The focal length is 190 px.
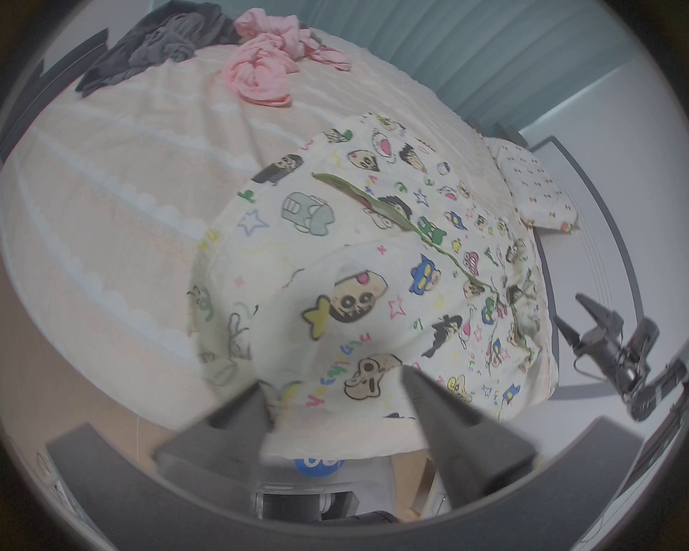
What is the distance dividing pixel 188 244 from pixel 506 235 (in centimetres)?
58.1

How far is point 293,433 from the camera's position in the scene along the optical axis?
10.5 centimetres

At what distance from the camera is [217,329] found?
0.340 ft

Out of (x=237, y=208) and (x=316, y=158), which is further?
(x=316, y=158)

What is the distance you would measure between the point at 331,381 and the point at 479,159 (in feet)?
2.850

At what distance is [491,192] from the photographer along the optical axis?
452 mm

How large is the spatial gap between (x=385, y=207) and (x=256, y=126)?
0.575 feet

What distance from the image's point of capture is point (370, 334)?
0.138 m

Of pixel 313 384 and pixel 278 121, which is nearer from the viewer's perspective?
pixel 313 384

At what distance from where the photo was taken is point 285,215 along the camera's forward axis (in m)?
0.145

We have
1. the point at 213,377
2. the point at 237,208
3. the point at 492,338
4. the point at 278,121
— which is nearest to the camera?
the point at 213,377

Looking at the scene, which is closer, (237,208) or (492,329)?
(237,208)

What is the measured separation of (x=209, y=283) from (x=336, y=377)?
11.0 cm

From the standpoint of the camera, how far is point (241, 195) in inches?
5.22

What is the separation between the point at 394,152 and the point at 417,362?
0.283 metres

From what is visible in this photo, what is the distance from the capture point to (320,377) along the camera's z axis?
11.9cm

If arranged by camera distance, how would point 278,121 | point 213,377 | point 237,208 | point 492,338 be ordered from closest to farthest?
point 213,377 < point 237,208 < point 278,121 < point 492,338

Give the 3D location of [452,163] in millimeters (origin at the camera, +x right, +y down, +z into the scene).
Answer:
(254, -260, 352)

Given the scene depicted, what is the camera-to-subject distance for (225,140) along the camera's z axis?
142 millimetres

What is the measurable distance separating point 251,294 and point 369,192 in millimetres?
148

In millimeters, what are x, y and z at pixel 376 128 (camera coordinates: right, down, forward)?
(52, -230, 241)

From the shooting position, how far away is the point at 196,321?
99 mm

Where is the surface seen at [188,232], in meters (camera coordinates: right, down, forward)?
(-0.115, -0.032, 0.112)
